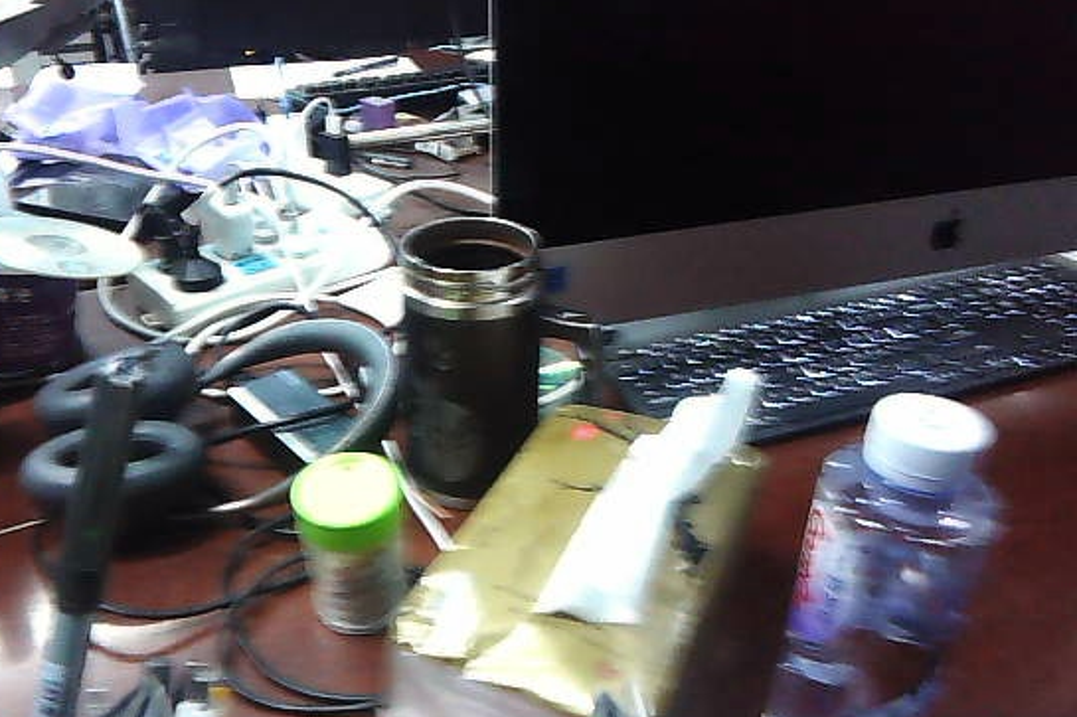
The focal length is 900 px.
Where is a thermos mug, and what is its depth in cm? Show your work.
Position in the image: (471, 364)
Edges: (464, 509), (473, 217)
Size in the image = √((473 - 464)² + (509 - 217)²) = 292 px
Physical size ≈ 17.1 cm
Depth = focal length · physical size / size in the image = 900 · 17.1 / 292 = 52.7 cm
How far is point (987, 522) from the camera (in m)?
0.290
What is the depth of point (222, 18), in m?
0.950
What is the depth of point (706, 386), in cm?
60.5
